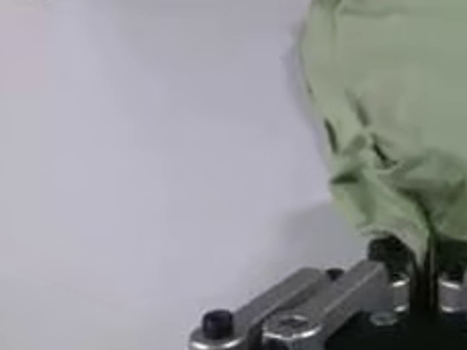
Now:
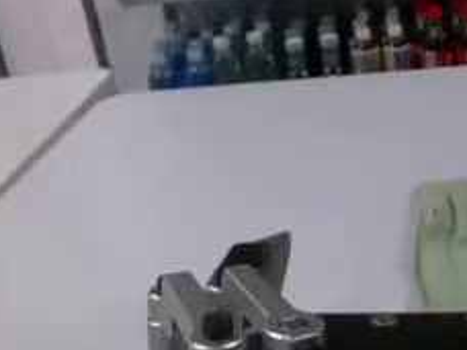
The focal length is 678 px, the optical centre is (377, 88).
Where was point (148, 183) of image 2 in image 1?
out of view
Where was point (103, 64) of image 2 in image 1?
out of view
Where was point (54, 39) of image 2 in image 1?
out of view
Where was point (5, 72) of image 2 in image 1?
out of view
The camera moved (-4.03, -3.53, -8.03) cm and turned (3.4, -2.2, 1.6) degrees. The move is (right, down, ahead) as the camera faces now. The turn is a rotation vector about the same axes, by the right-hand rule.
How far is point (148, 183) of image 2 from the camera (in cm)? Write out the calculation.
In image 1: out of view, so can't triangulate
Estimated depth ≈ 45.4 cm
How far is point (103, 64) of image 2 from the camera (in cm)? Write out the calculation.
In image 1: out of view, so can't triangulate
Estimated depth ≈ 132.8 cm
